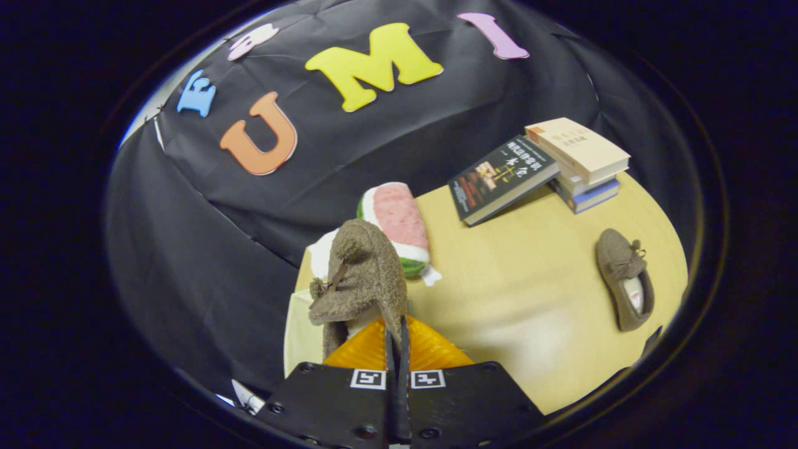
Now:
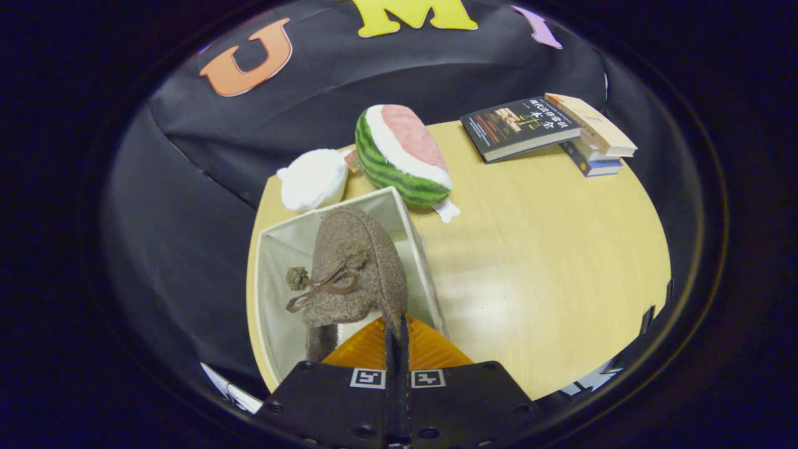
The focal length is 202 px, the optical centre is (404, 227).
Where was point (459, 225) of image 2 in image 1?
[440, 289]
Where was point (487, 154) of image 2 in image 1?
[467, 219]
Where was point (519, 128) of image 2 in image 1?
[494, 185]
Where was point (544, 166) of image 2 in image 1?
[527, 216]
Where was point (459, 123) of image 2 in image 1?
[447, 188]
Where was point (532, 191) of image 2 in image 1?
[511, 246]
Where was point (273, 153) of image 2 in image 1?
[306, 226]
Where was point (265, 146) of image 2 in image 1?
[298, 220]
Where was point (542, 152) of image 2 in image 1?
[525, 200]
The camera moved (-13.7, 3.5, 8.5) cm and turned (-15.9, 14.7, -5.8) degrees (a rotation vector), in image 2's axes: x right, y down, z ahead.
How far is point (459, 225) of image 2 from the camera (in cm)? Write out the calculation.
In image 1: (440, 289)
Lens distortion: too large to triangulate
Depth ~ 33.4 cm
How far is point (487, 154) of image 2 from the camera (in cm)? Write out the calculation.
In image 1: (467, 219)
Lens distortion: too large to triangulate
Depth ~ 36.9 cm
